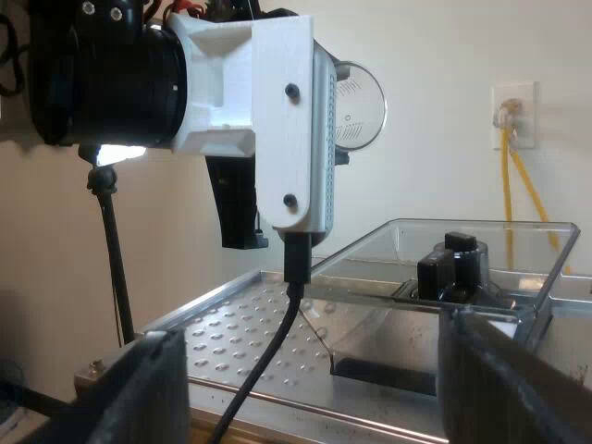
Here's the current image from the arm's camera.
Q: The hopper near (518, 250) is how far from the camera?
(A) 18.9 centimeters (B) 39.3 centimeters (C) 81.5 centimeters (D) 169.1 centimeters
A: B
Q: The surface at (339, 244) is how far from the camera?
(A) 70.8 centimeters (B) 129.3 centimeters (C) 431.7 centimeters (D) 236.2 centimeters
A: B
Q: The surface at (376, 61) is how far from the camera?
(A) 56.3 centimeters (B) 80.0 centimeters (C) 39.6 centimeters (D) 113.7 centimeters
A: D
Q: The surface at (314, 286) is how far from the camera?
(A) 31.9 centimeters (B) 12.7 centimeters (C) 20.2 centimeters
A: A
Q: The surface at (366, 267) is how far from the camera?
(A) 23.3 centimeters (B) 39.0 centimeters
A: B
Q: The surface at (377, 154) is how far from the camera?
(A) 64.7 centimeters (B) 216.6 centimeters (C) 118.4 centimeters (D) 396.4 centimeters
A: C
